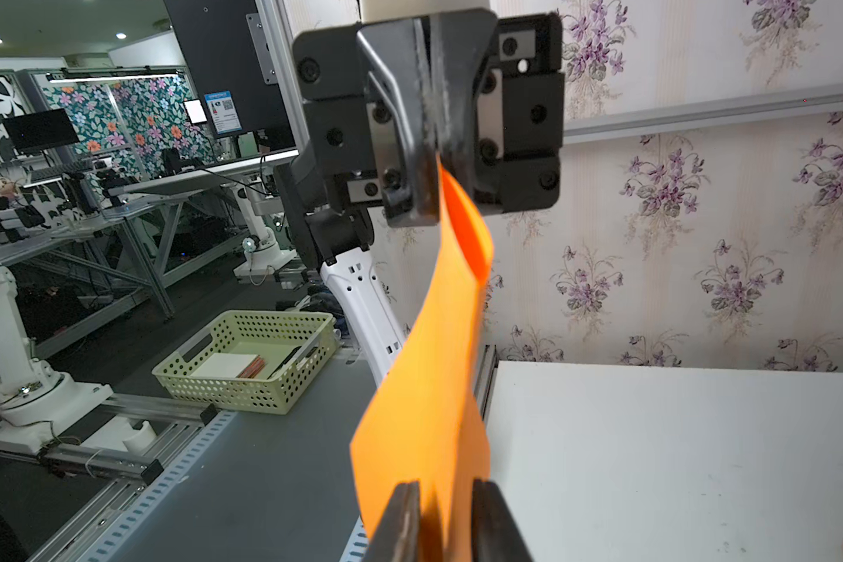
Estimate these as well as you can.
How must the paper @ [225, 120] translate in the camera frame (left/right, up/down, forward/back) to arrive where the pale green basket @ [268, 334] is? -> right 14 millimeters, then down 404 millimeters, then forward 158 millimeters
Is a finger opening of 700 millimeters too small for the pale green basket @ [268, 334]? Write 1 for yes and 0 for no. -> 0
